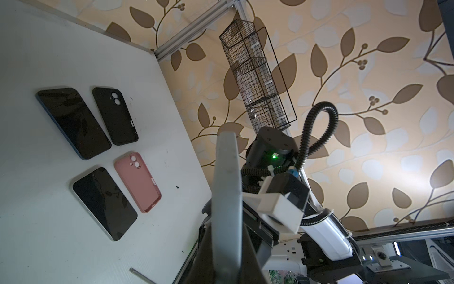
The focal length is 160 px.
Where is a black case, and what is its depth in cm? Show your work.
Pixel: (115, 115)
Opposite edges: (103, 119), (127, 109)
Apparent span = sqrt((127 - 103)^2 + (119 - 109)^2) = 26 px
Physical span ≈ 7.5 cm
Distance = focal length * physical span / apparent span = 160 * 7.5 / 26 = 46.2 cm
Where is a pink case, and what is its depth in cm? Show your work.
Pixel: (136, 176)
Opposite edges: (124, 156), (154, 205)
Apparent span = sqrt((154 - 124)^2 + (205 - 156)^2) = 57 px
Physical span ≈ 15.0 cm
Distance = focal length * physical span / apparent span = 160 * 15.0 / 57 = 42.1 cm
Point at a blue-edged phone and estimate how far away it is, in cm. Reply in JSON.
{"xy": [67, 108], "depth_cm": 33.6}
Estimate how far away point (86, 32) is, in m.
0.441
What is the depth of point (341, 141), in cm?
61.4
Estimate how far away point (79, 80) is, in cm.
38.3
